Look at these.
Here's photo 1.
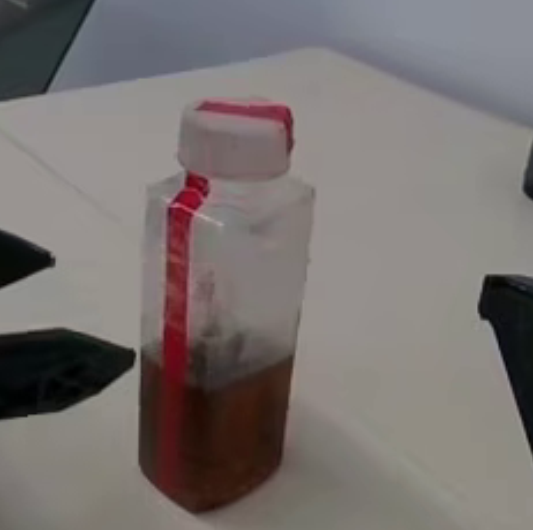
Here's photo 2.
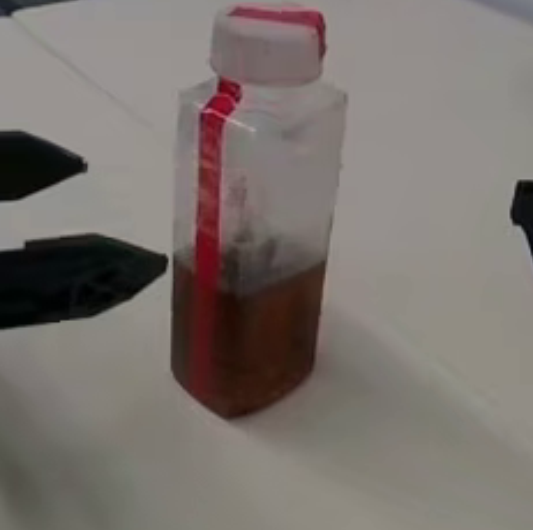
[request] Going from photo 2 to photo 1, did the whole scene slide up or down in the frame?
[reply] Down
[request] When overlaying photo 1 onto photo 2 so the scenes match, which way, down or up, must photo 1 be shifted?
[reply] Up
